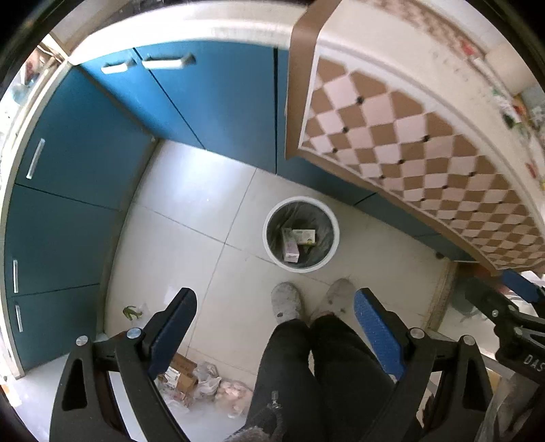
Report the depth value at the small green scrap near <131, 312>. 89.5 centimeters, roughly.
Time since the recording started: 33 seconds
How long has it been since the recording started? It has been 33 seconds since the recording started.
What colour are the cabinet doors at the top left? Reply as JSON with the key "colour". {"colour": "blue"}
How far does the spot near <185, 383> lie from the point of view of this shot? That's 73.5 centimeters.
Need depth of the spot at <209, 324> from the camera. Its depth is about 89.6 centimeters.
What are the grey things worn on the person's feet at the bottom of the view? shoes
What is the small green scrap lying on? the tiled floor
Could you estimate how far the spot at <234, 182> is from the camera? Roughly 93.5 centimeters from the viewpoint.
